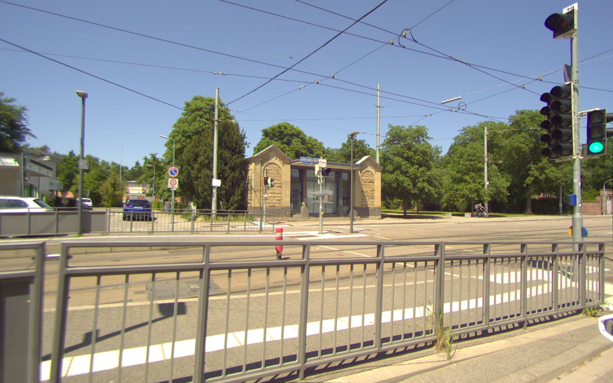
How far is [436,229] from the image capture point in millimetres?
16461

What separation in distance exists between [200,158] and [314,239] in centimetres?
1305

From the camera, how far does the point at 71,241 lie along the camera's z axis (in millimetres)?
8390

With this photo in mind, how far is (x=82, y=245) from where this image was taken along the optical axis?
8521 mm

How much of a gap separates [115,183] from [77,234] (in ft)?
202

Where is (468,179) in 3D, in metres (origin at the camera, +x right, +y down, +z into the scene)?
(18.66, -1.61, 36.63)

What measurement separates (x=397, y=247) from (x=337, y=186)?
16486 mm

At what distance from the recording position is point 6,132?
24.7 meters

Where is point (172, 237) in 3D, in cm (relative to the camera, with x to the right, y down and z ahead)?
(-431, 133, 990)

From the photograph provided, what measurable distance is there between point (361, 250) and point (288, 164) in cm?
1519

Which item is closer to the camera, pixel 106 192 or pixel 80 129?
pixel 80 129

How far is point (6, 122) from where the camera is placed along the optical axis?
25427 mm

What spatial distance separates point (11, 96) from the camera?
25561 millimetres

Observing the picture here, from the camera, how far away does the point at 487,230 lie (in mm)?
16183

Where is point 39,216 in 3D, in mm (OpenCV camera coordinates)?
(-8751, 707, 10218)

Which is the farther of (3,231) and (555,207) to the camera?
(555,207)

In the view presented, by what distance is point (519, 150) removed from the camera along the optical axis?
41.3 meters

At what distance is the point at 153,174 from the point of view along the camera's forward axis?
56936 mm

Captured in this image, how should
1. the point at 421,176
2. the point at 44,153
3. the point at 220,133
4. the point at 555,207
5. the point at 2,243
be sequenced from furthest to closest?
the point at 555,207 → the point at 44,153 → the point at 421,176 → the point at 220,133 → the point at 2,243

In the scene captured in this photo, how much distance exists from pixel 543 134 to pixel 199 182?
63.9ft

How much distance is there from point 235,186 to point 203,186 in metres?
2.91

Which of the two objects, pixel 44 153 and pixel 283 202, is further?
pixel 44 153

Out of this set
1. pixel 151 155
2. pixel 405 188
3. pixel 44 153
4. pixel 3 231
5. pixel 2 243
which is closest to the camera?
pixel 2 243
